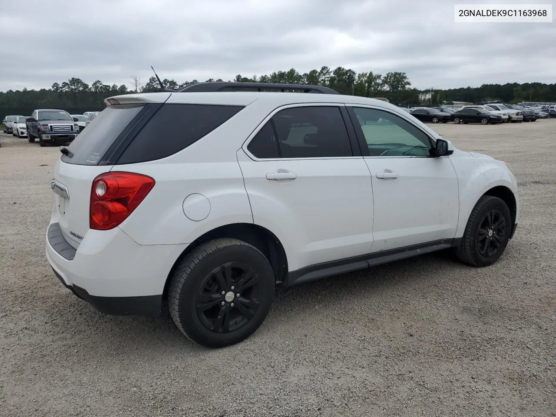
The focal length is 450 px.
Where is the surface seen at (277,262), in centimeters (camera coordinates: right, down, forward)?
(-1, 42, 348)

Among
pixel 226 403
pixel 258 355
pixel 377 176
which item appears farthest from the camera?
pixel 377 176

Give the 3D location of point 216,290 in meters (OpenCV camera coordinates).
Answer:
(-0.42, 0.56, 3.09)

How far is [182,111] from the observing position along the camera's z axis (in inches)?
122

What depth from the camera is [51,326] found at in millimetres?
3559

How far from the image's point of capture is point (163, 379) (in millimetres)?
2871

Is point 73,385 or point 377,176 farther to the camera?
point 377,176

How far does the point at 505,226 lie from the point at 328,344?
2670 mm

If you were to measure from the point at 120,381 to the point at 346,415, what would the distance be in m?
1.41

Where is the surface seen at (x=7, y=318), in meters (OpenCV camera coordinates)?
(-2.21, 0.89, 3.69)

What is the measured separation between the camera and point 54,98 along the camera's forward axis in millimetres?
68812

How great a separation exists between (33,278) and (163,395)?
2.51 m

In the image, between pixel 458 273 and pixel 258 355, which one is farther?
pixel 458 273

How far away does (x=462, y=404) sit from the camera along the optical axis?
259 cm

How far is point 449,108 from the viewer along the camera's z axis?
4816 centimetres

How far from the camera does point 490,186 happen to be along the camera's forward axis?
4.59m

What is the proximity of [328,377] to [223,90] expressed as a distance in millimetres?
2166

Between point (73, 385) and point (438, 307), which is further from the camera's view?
point (438, 307)

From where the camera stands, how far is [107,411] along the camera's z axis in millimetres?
2568

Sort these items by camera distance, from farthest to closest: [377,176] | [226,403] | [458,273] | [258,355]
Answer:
[458,273] → [377,176] → [258,355] → [226,403]

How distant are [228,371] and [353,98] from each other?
2438mm

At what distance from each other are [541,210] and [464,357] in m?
5.15

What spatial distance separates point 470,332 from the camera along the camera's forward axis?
3371 mm
